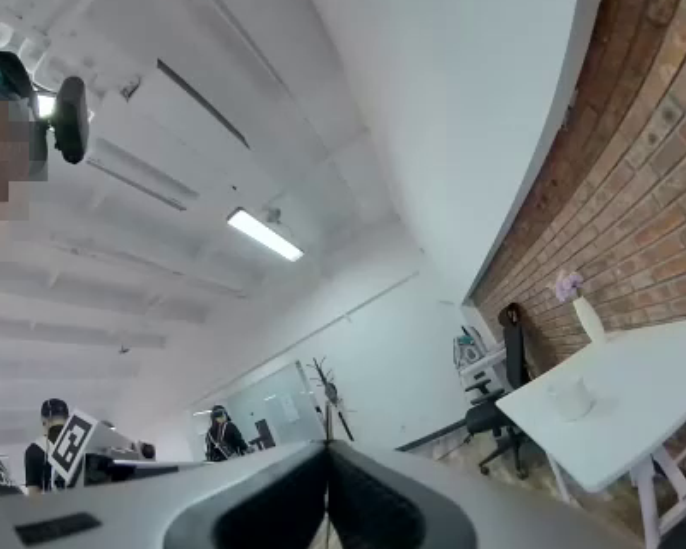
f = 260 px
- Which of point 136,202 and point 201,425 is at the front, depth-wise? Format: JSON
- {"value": "point 136,202"}
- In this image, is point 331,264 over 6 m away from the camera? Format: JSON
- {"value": false}
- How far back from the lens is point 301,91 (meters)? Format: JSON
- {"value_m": 1.95}
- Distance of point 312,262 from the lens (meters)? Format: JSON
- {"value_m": 4.29}
